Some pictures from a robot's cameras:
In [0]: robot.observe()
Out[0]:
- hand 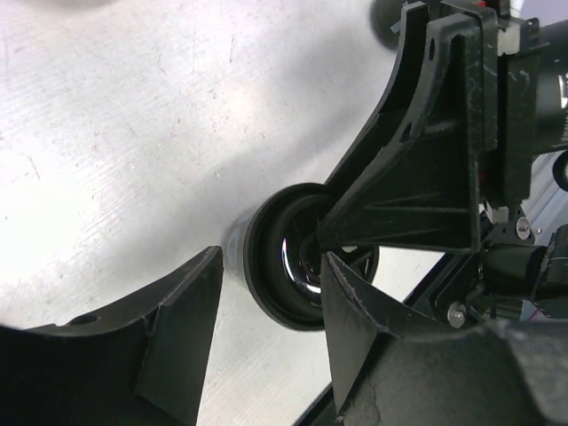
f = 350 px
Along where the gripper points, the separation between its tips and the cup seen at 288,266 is 0.02 m.
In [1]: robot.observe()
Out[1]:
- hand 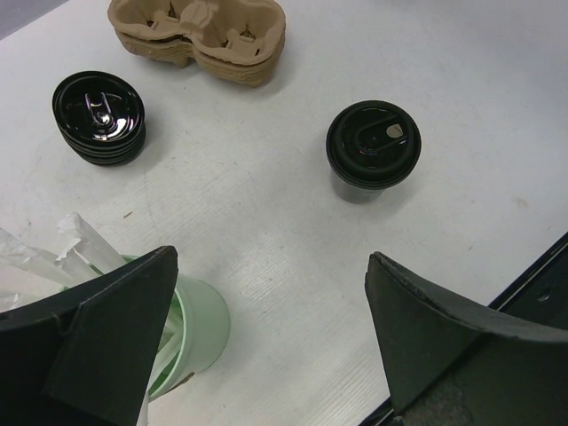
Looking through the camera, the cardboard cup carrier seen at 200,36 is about 0.42 m away.
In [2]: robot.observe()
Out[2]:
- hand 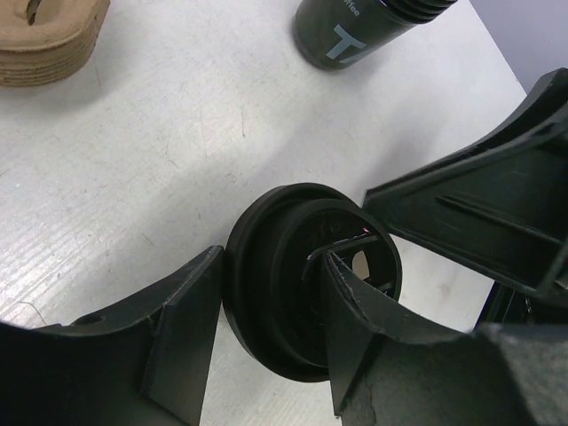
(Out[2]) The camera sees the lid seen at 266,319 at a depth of 0.14 m.
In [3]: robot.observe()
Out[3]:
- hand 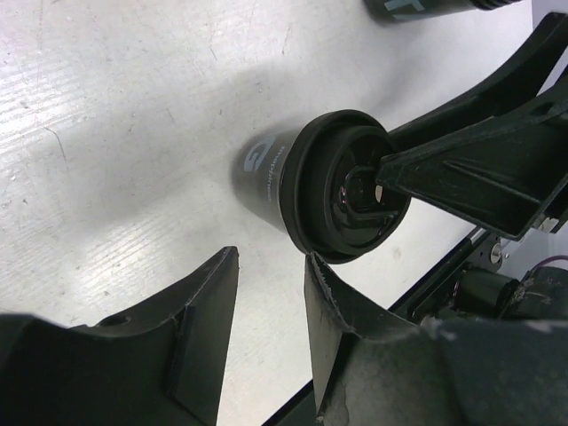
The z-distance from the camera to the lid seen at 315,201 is 0.18 m.
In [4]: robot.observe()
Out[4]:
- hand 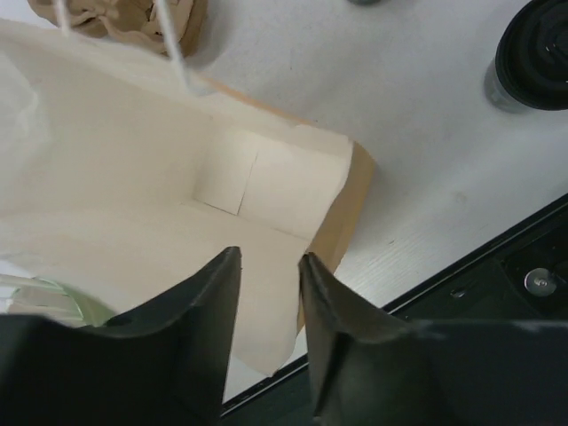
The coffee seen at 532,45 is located 0.26 m from the end effector's fingertips.
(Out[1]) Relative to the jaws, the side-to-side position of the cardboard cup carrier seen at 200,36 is 0.10 m left.
